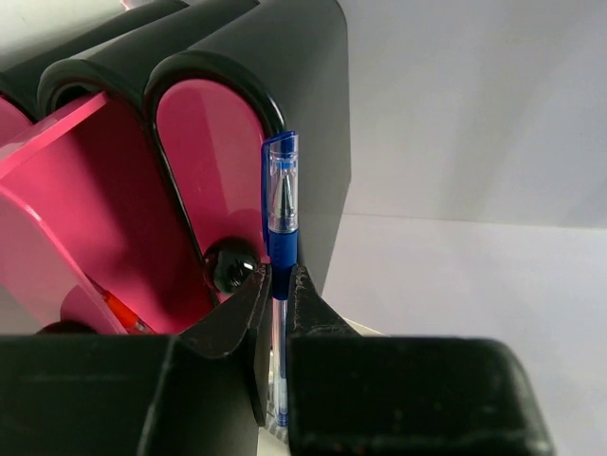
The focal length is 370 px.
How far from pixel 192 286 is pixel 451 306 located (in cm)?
52.3

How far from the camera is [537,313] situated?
62.0cm

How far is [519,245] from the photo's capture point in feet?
2.161

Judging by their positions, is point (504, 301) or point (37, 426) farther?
point (504, 301)

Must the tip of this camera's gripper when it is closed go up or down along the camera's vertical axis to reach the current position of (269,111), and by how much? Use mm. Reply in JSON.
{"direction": "up", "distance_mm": 65}

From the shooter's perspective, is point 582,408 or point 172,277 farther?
point 582,408

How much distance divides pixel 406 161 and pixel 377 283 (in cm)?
26.5

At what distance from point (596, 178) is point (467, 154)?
0.180 metres

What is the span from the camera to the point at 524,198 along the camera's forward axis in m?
0.565

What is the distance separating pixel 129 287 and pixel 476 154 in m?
0.435

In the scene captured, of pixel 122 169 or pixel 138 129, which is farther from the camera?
pixel 122 169

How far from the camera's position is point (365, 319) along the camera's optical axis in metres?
0.682

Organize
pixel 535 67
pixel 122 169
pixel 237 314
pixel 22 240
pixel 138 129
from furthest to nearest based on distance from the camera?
1. pixel 535 67
2. pixel 122 169
3. pixel 138 129
4. pixel 22 240
5. pixel 237 314

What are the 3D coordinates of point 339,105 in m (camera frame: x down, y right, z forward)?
(-0.093, 0.032, 0.275)

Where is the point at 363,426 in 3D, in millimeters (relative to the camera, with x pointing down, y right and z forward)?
(15, 5, 29)

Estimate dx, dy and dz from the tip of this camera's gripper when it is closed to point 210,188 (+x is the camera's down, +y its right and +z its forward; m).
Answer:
(-0.037, -0.036, 0.028)

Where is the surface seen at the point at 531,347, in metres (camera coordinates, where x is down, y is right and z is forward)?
(0.190, 0.387, 0.607)

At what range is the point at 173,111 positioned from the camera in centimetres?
15.8

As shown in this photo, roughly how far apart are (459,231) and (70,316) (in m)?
0.663

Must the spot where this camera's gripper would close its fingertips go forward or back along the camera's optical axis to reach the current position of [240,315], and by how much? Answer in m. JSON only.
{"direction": "back", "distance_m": 0.058}

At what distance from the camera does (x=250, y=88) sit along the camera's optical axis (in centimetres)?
14.6

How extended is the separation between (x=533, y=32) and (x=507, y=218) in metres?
0.392

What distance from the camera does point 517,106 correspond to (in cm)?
38.2

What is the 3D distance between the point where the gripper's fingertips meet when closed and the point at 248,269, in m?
0.041

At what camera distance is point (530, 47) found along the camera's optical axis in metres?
0.321

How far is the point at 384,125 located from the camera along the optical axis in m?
0.444

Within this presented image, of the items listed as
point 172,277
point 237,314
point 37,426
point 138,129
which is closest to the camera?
point 37,426
